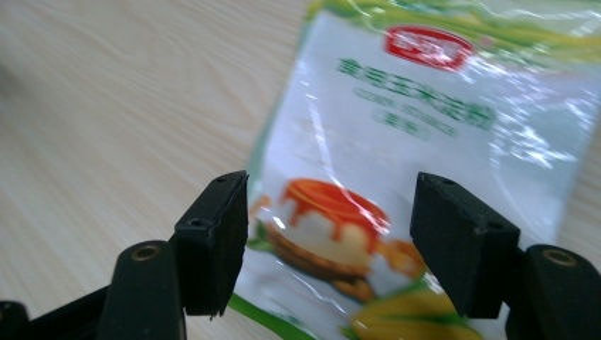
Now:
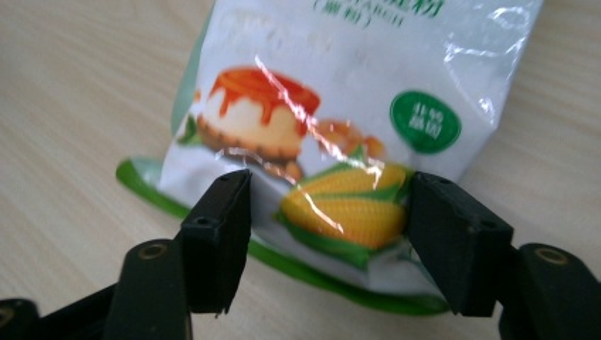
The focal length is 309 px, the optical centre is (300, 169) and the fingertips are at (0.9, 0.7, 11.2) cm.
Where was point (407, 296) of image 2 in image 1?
out of view
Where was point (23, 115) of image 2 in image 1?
[79, 176]
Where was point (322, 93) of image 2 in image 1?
[386, 207]
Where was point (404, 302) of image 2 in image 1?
out of view
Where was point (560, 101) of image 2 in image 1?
out of view
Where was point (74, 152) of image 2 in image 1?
[126, 218]
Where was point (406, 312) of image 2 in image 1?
out of view
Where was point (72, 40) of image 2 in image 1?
[130, 107]
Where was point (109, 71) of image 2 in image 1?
[163, 140]
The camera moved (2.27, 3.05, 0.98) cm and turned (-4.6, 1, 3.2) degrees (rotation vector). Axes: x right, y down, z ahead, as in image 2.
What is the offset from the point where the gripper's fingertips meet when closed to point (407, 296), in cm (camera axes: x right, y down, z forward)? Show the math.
Match in image 1: out of view, so can't triangulate
Estimated depth ≈ 11.8 cm
Right of the camera = (x - centre x) × depth / focal length = (407 - 300) × 11.8 / 309 = 4.1 cm
Down from the camera = (y - centre y) × depth / focal length = (296 - 169) × 11.8 / 309 = 4.8 cm
Offset = (right, down, depth) - fingertips = (4.1, 4.8, 11.8) - (0.9, 0.7, 11.2) = (3.2, 4.1, 0.6) cm
If I closed now, would that point be between the fingertips? no
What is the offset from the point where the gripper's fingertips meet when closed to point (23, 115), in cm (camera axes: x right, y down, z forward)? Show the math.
Match in image 1: (79, 176)
Lens distortion: small
Without the rotation = (79, 176) rotated by (4.6, -1, -3.2) degrees = (71, 164)
Disparity in y = 164 - 115 = 49 px
Pixels from centre = 164 - 169 = -5 px
Depth = (focal length × move down - pixels from centre × move ahead) / disparity = (309 × 3.05 - (-5) × 0.98) / 49 = (942.45 - (-4.9)) / 49 = 947.35 / 49 = 19.3 cm
Right of the camera ≈ -17.5 cm
Down from the camera ≈ -3.4 cm
Offset = (right, down, depth) - fingertips = (-17.5, -3.4, 19.3) - (0.9, 0.7, 11.2) = (-18.4, -4.1, 8.1) cm
If I closed now, would that point be between the fingertips? no
